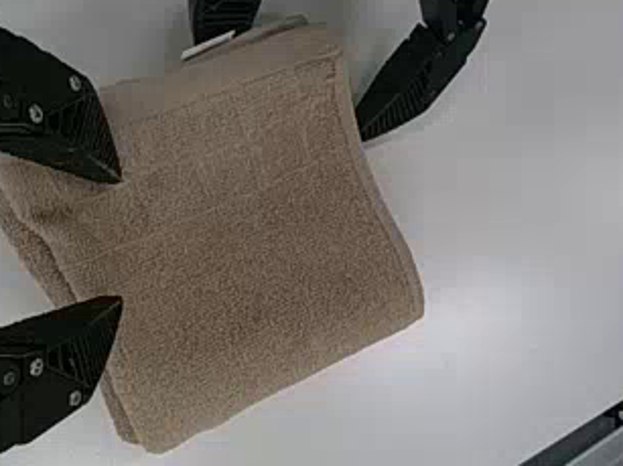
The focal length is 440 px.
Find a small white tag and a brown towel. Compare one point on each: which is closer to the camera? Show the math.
Small white tag: at (224, 39), depth ~ 20.8 cm
Brown towel: at (242, 240), depth ~ 23.1 cm
Compare the depths: 20.8 < 23.1
Answer: small white tag
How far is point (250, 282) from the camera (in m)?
0.232
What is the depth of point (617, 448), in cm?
167.3
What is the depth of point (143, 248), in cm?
21.4
